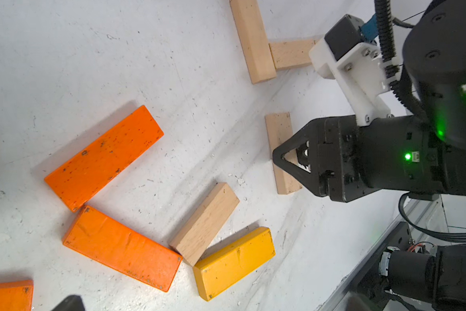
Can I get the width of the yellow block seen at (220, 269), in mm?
~34 mm
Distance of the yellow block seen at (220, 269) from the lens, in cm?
~25 cm
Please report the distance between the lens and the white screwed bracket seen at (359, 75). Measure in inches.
~9 in
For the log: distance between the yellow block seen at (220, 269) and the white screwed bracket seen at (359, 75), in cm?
~20 cm
